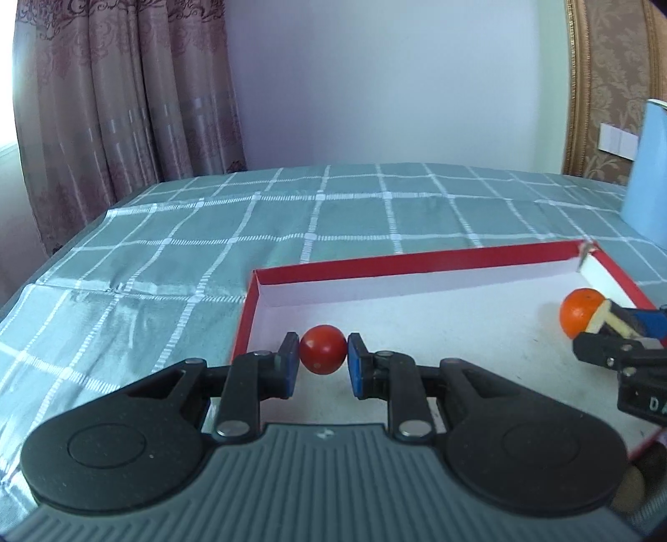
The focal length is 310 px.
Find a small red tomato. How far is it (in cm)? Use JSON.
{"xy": [323, 347], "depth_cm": 14.0}
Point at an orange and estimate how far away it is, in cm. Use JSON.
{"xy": [577, 307], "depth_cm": 17.5}
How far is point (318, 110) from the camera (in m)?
1.073
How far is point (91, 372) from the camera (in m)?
0.187
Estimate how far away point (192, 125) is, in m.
1.029
